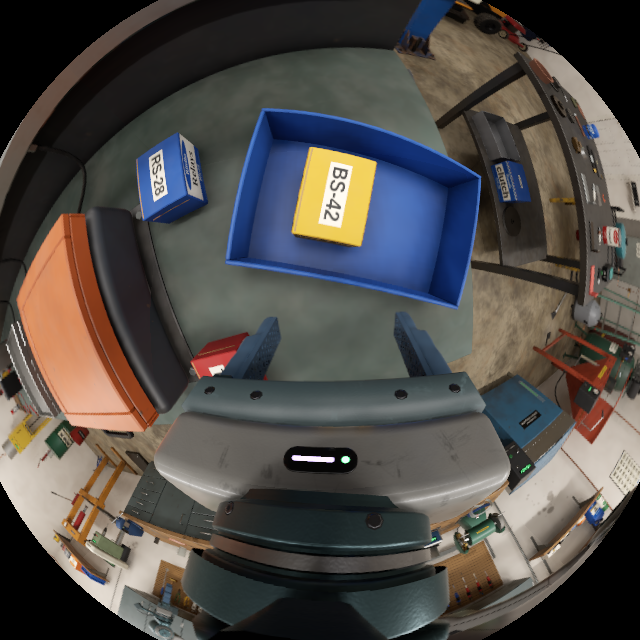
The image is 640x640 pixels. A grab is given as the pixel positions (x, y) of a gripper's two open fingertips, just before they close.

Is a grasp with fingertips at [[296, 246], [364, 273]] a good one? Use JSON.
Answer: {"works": false, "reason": "too_narrow"}

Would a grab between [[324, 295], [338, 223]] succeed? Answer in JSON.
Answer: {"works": true}

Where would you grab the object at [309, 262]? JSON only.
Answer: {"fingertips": [[348, 291], [360, 234]]}

